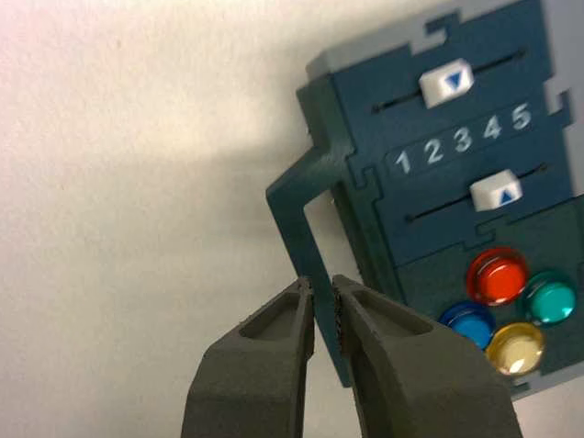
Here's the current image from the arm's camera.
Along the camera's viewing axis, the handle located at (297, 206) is 7.6 inches out.
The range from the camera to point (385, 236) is 7.9 inches.
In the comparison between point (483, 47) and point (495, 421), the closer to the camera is point (495, 421).
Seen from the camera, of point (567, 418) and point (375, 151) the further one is point (567, 418).
